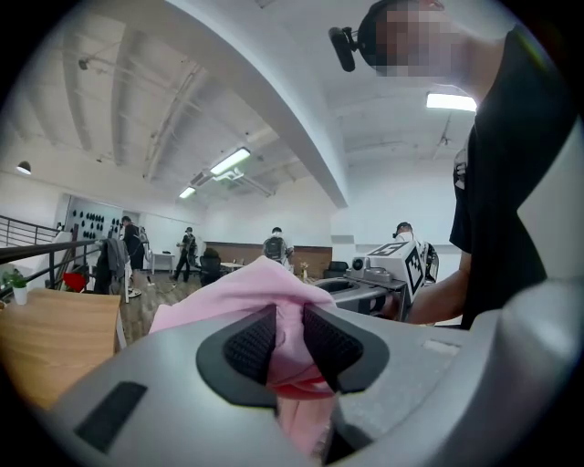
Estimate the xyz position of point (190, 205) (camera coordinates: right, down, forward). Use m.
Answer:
(-4.128, -1.214, 4.810)

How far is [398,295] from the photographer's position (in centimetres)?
13.5

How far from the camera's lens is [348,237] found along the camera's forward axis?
2319 mm

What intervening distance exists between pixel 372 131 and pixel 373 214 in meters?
1.49

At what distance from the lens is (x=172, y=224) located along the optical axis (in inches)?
166.85

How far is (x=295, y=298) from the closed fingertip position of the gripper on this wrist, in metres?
0.01

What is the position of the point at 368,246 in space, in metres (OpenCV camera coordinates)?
(1.371, 0.203, 2.301)

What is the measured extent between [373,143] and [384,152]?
306mm

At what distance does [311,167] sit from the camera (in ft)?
4.50

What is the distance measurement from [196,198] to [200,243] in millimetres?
1871

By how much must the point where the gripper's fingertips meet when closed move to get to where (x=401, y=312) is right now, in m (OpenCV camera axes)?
(0.127, 0.041, 0.020)

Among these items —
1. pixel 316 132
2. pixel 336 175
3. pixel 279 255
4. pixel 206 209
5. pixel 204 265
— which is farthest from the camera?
pixel 206 209

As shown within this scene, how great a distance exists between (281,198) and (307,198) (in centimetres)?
74.6

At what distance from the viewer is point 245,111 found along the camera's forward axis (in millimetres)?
1768

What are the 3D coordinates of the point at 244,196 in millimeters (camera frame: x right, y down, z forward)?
(-1530, -1247, 4193)

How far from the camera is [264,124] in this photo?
202.6 centimetres

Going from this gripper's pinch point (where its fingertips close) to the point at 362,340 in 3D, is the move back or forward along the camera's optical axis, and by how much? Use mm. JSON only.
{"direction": "back", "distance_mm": 56}

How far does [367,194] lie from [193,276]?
576.8 cm

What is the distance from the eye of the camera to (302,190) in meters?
3.19

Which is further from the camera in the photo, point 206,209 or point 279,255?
point 206,209

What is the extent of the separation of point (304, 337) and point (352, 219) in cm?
245.7

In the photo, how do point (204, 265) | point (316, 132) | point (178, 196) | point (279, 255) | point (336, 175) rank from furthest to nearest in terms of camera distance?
point (178, 196)
point (204, 265)
point (279, 255)
point (336, 175)
point (316, 132)

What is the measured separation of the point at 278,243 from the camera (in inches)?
80.45

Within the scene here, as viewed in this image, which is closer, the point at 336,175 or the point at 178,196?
the point at 336,175

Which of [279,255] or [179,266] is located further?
[179,266]

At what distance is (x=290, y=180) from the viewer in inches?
135.97

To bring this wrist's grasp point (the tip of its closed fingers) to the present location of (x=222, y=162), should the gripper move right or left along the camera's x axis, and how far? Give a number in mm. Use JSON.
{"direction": "left", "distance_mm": 1395}
